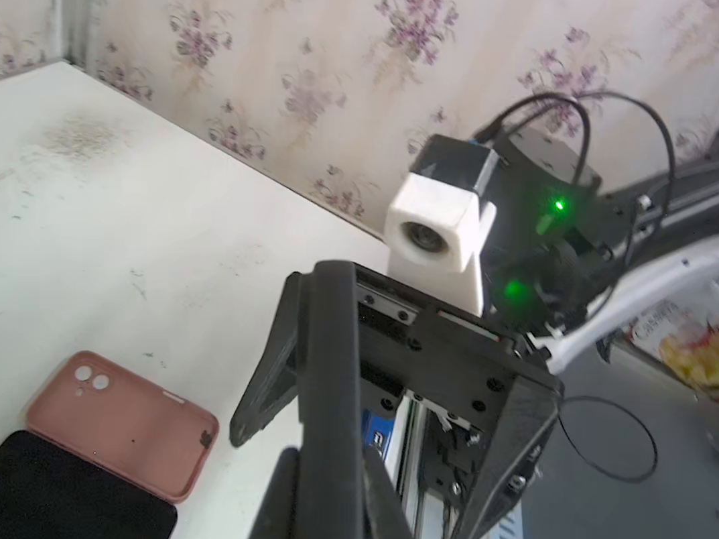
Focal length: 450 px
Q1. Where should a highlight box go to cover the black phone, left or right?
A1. Left.

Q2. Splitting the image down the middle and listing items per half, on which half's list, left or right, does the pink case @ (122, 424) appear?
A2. Left.

